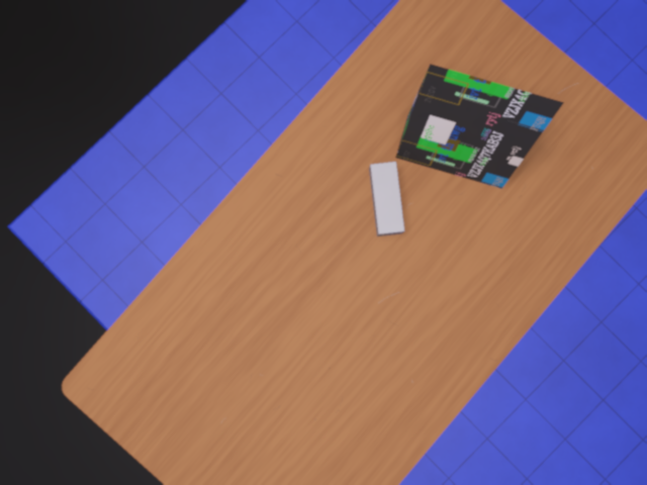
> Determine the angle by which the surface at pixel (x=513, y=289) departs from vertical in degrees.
90
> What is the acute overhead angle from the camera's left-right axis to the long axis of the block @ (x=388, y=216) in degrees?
84
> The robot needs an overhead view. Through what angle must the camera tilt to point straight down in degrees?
5
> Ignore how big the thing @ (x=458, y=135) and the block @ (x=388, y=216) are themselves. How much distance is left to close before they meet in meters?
0.007
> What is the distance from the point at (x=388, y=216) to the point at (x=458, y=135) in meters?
0.087
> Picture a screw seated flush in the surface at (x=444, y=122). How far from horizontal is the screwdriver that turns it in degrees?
15
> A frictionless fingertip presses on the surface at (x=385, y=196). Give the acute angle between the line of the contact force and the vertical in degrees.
0
